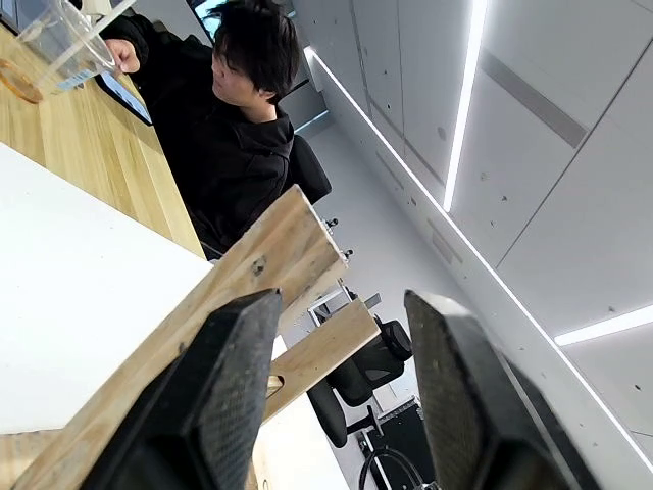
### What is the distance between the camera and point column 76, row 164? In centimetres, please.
42.6 cm.

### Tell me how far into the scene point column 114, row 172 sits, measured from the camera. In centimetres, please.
50.8 cm.

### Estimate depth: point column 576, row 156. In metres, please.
1.996 m.

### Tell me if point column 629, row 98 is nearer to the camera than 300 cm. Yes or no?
Yes.

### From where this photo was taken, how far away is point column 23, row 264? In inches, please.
10.5 in.

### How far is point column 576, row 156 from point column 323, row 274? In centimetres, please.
255.2 cm.

